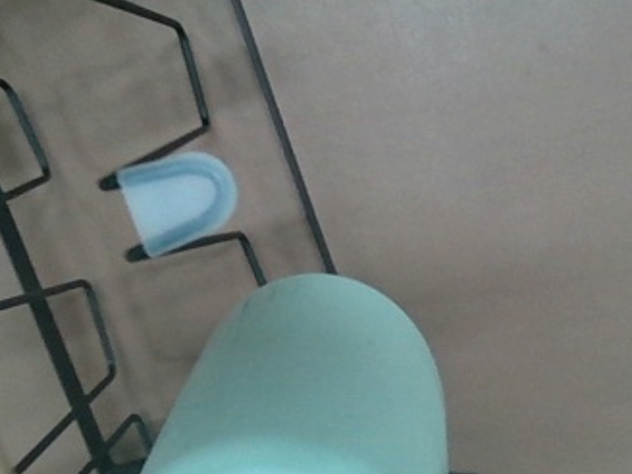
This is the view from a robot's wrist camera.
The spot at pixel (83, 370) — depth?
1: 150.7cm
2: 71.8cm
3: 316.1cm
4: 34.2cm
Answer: 4: 34.2cm
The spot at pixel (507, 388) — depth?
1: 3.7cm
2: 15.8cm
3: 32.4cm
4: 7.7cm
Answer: 3: 32.4cm
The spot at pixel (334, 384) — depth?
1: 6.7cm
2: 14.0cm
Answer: 2: 14.0cm
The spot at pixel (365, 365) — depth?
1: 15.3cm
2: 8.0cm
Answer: 1: 15.3cm
